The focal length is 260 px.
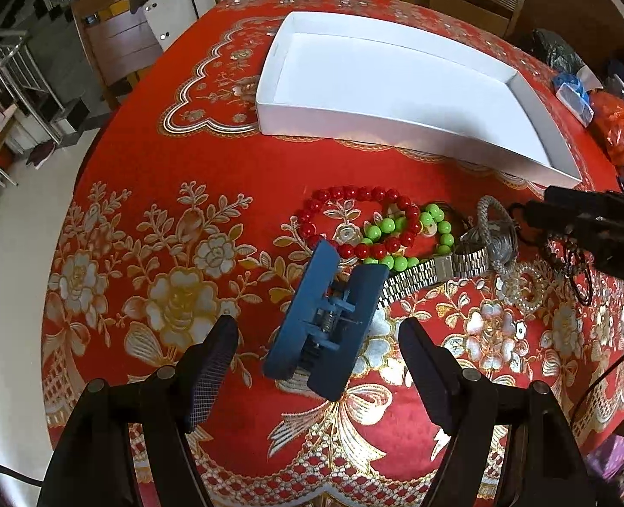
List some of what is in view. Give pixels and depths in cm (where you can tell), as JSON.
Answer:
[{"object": "empty white tray", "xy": [406, 126], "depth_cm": 16.4}, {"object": "metal watch", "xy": [441, 268], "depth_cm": 14.8}, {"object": "grey braided ring", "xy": [482, 214]}, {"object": "green bead bracelet", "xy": [387, 226]}, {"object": "red bead bracelet", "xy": [355, 216]}]

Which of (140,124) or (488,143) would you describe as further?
(140,124)

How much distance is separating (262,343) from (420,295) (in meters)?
0.100

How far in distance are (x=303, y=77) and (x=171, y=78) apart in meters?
0.153

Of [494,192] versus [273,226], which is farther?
[494,192]

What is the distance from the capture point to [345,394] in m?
0.134

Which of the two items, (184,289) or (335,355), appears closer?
(335,355)

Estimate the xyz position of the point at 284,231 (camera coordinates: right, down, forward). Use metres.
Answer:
(-0.017, -0.014, 0.164)

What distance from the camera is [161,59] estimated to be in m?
0.239

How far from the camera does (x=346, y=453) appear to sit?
12.2cm

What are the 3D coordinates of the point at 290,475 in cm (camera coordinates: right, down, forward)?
(-1.4, 13.2, 11.5)

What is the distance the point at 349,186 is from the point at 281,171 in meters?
0.048

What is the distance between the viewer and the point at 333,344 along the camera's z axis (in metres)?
0.104

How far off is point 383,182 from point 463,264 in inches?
3.15

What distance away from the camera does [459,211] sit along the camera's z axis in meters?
0.175

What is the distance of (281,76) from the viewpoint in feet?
0.704

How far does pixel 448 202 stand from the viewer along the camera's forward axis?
178mm

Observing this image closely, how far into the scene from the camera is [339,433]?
126 mm
